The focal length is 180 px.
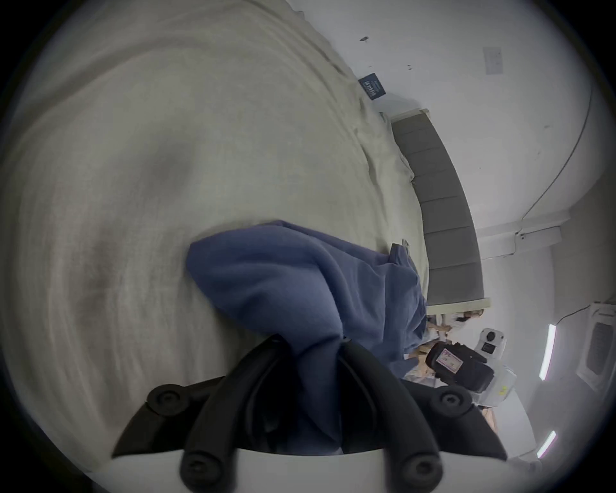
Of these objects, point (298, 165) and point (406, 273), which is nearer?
point (298, 165)

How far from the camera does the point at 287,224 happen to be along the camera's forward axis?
0.118 m

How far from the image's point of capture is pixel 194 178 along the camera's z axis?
7.0 cm

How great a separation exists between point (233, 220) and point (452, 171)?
103.2 centimetres

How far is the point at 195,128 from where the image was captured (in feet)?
0.227

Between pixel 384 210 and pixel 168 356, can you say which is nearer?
pixel 168 356

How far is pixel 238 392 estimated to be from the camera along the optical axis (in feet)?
0.157

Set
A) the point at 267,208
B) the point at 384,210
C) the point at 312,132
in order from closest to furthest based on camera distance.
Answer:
1. the point at 267,208
2. the point at 312,132
3. the point at 384,210

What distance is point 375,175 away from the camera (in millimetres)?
293

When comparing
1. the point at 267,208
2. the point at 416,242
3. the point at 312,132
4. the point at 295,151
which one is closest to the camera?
the point at 267,208

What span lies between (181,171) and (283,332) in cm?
8.7

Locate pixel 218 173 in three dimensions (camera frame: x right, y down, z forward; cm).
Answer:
(-4.6, -3.7, 8.1)

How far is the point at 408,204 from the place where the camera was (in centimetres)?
61.8

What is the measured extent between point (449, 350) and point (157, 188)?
0.274 meters

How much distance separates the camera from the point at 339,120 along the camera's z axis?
22.4 centimetres

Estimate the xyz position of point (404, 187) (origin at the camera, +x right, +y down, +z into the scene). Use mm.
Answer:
(367, -229, 615)

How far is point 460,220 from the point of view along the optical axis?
63.3 cm

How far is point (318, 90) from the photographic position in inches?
7.40

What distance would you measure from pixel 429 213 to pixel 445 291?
0.365m

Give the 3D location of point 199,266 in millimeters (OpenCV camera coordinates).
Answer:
(-46, 8, 68)

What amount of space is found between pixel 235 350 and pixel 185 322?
0.031 meters

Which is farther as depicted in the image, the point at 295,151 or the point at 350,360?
the point at 295,151

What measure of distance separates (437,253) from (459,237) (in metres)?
0.131
